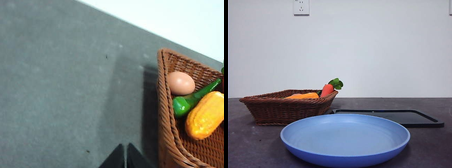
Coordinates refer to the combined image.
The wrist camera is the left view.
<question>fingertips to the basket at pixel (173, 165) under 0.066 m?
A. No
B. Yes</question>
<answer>A.</answer>
